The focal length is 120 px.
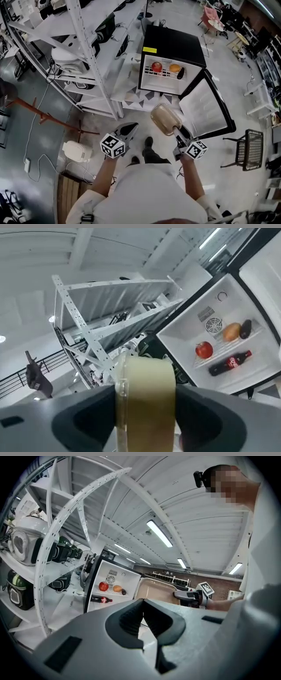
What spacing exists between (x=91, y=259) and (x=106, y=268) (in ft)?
1.163

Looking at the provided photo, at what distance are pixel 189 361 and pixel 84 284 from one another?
2.902 ft

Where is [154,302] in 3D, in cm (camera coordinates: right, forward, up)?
(28.8, 240.5, 78.7)

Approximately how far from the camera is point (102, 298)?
1120 mm

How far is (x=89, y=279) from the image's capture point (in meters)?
1.740

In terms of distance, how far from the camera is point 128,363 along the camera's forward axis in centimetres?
10.0

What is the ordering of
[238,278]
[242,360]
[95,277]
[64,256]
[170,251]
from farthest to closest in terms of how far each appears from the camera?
[170,251]
[95,277]
[64,256]
[242,360]
[238,278]

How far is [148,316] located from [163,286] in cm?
119.9

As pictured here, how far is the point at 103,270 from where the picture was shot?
1.894 meters

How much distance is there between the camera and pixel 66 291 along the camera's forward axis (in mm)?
684

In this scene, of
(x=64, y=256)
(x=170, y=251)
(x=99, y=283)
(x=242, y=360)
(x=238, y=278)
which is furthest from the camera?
(x=170, y=251)

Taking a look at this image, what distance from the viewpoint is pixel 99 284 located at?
89.5cm

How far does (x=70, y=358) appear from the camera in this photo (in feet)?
3.426

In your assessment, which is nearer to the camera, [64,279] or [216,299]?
[216,299]

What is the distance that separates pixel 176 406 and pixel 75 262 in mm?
1982

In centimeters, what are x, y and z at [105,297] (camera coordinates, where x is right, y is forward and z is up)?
(-35.7, 112.9, 42.8)

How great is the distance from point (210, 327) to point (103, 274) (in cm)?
199.8

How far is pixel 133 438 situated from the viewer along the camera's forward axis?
7.8 cm

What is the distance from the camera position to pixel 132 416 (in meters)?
0.083

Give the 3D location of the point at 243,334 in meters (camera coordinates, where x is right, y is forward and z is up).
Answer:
(0.380, 0.350, 0.011)

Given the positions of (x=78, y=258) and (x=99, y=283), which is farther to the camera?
(x=78, y=258)

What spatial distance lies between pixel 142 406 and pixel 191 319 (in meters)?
0.611

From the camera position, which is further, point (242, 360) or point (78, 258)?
point (78, 258)
